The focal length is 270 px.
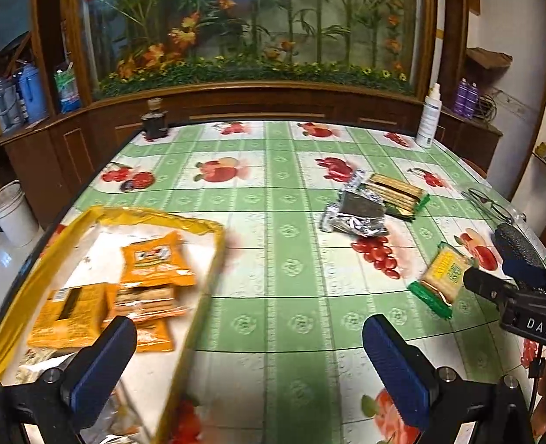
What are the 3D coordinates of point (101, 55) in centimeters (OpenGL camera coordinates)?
(-85.9, 89.2, -98.2)

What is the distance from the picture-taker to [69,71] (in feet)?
3.023

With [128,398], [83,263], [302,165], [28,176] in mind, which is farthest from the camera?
[28,176]

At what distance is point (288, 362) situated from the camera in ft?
0.665

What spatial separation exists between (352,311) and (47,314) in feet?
0.965

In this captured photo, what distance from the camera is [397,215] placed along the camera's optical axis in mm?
361

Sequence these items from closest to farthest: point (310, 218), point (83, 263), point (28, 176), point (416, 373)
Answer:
point (416, 373)
point (83, 263)
point (310, 218)
point (28, 176)

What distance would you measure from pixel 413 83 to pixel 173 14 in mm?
1276

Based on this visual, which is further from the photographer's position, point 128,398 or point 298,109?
point 298,109

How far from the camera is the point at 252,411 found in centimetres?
16.8

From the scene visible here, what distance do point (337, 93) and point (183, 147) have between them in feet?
3.175

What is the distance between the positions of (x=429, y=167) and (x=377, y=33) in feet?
3.468

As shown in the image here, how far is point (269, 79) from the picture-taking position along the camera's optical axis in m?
1.174

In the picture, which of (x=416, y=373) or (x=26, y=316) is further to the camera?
(x=26, y=316)

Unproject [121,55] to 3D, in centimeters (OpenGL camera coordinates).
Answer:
(-73.8, 86.9, -100.4)

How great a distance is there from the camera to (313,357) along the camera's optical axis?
0.207 meters

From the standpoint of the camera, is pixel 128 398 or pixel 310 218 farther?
pixel 310 218

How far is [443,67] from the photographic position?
46.27 inches

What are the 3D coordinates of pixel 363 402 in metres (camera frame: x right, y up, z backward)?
(0.078, -0.144, -0.173)

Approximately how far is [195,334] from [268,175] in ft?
0.943

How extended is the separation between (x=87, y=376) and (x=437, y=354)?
0.276 m

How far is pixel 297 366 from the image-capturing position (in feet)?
0.657

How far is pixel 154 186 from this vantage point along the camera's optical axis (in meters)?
0.404
